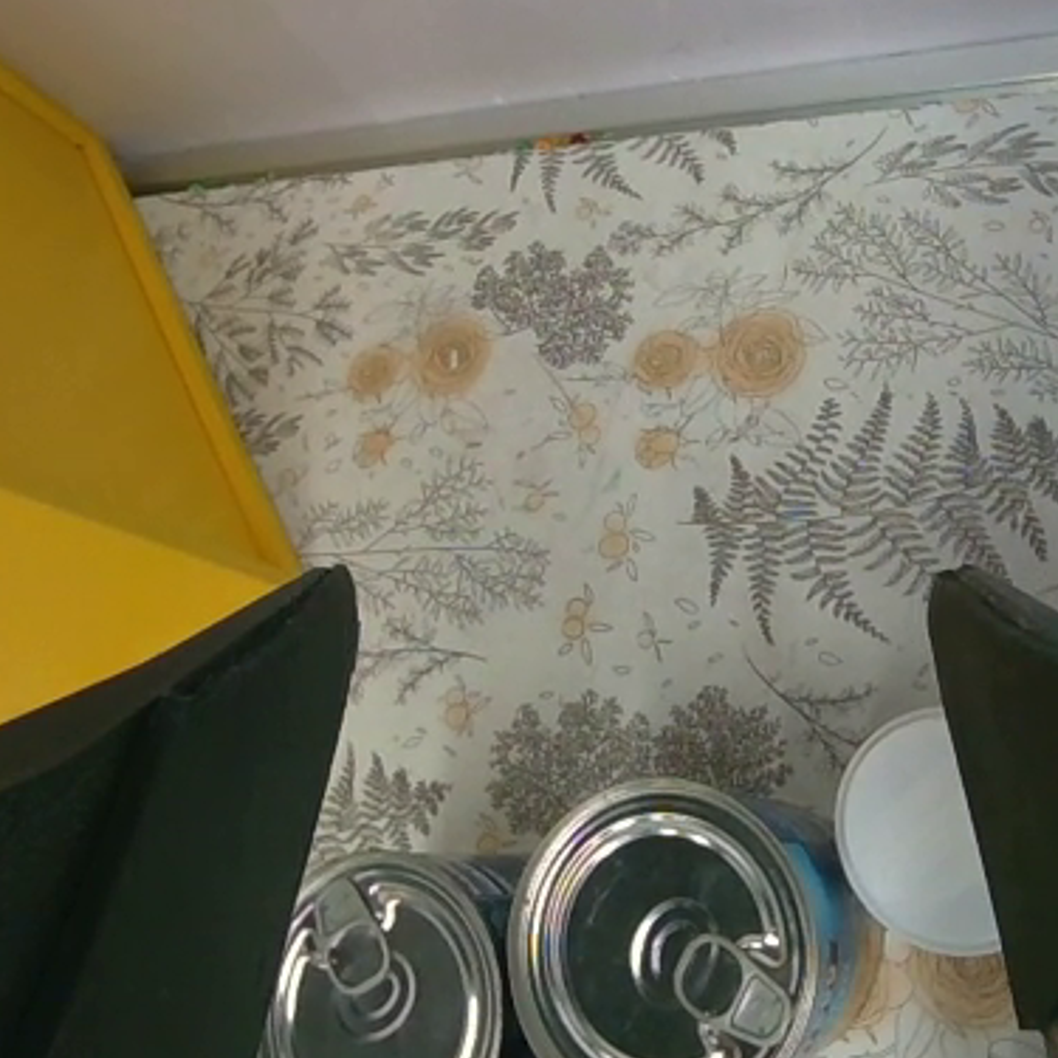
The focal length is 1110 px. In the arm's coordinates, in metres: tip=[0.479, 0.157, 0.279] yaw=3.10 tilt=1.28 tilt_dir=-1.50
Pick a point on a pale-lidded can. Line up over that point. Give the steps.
Pale-lidded can: at (387, 1022)
Going straight down, the gripper lands at: (881, 753)
Gap right in the image: about -0.137 m
Gap up in the image: about -0.073 m
Image right, in the arm's axes = (cos(yaw), sin(yaw)) = (cos(3.10), sin(3.10)) = (-0.999, 0.042)
Image up, in the arm's axes = (-sin(yaw), cos(yaw)) = (-0.042, -0.999)
Move = gap right * image right + gap up * image up = -0.137 * (-0.999, 0.042) + (-0.073) * (-0.042, -0.999) = (0.140, 0.067) m
Goal = tip + move = (0.479, 0.157) + (0.140, 0.067) = (0.619, 0.224) m
Length of the move = sqrt(0.140^2 + 0.067^2) = 0.155 m
Already lined up (within 0.02 m)? 0.155 >= 0.02, so no
